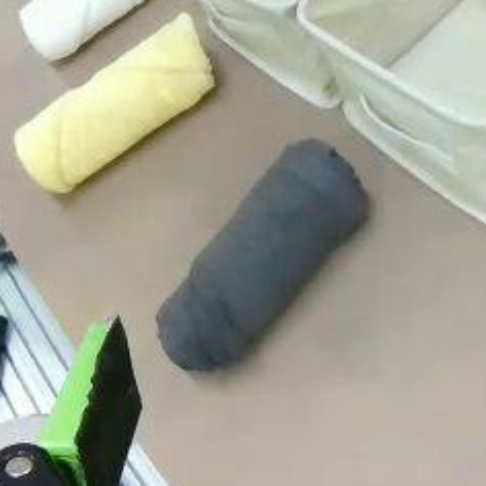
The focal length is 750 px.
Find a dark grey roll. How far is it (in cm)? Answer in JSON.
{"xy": [307, 204], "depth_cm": 57.9}
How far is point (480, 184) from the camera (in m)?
0.551
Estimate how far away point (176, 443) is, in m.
0.568
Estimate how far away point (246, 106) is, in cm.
74.9
